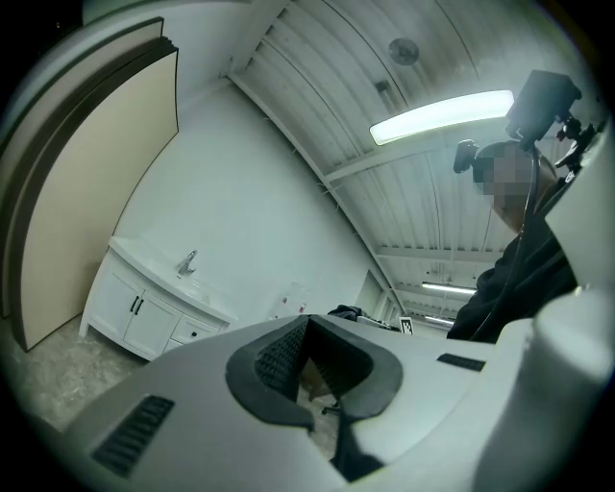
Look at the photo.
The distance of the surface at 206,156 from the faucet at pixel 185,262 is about 111 centimetres.
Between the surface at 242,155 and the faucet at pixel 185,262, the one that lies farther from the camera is the surface at 242,155.
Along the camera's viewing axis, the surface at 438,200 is 149 centimetres out.
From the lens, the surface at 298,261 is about 198 centimetres away.
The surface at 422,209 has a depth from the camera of 176 centimetres.
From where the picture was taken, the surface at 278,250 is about 179 centimetres away.
